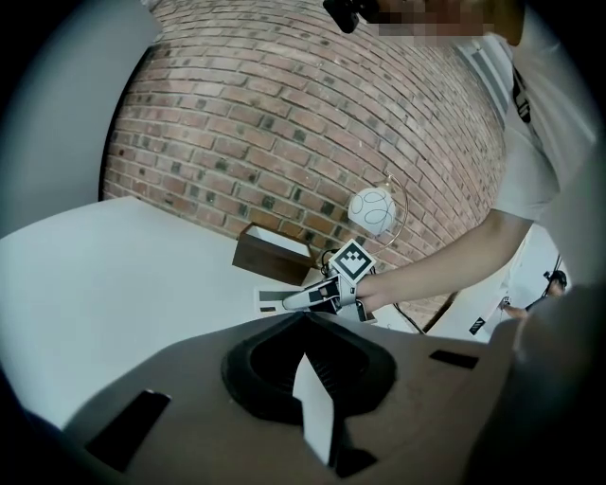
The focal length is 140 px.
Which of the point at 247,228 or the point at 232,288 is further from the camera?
the point at 247,228

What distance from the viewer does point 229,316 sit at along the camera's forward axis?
0.220 metres

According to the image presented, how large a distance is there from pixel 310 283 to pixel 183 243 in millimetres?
389

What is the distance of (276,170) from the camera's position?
419 millimetres

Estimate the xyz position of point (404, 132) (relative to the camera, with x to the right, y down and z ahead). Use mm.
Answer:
(383, -422, 401)

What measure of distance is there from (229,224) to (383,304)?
0.502m

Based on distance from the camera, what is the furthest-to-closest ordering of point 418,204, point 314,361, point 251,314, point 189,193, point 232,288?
point 418,204 > point 189,193 > point 232,288 > point 251,314 > point 314,361

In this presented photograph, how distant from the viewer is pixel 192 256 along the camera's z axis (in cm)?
30.4

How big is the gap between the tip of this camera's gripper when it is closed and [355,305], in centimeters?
17.2

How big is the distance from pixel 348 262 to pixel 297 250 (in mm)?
240

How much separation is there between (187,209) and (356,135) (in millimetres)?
641

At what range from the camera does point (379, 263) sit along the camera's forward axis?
1.958 ft

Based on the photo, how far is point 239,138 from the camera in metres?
0.367

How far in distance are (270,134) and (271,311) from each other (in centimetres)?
48.5

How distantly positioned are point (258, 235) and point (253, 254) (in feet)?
0.373

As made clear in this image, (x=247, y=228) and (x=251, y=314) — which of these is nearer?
(x=251, y=314)

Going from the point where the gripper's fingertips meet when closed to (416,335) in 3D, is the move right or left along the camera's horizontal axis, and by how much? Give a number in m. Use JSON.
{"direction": "right", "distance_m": 0.054}

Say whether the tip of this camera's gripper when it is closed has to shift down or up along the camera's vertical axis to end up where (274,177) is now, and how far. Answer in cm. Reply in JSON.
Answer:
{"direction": "up", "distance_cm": 25.8}

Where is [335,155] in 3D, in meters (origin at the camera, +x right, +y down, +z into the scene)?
(0.100, -0.282, 0.421)

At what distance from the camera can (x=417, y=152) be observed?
43.2 cm

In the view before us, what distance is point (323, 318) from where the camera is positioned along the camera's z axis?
3.65 inches

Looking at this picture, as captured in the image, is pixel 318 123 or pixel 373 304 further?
pixel 318 123

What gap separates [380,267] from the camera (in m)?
0.604

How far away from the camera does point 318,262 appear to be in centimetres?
55.3

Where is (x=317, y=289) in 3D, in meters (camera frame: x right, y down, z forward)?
(0.024, 0.088, 0.257)

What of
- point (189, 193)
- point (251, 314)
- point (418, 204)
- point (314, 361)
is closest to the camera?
point (314, 361)

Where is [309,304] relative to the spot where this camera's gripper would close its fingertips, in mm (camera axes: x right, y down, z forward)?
(0, 65, 146)
